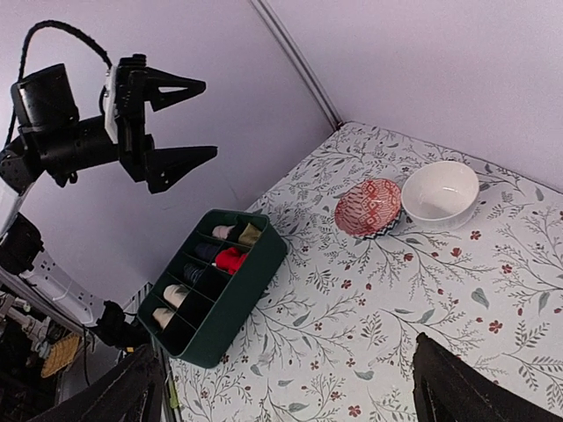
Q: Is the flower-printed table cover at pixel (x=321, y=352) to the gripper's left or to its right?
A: right
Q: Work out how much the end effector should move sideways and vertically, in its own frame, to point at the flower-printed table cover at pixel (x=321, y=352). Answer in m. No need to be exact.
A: right by 0.06 meters, then down by 0.27 meters
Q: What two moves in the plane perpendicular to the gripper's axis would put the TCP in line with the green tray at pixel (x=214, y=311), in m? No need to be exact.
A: left by 0.11 meters, then down by 0.26 meters
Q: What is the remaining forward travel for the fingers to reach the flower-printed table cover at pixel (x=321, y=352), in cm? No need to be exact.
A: 21 centimeters
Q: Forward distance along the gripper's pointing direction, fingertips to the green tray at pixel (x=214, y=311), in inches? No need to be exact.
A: 11 inches
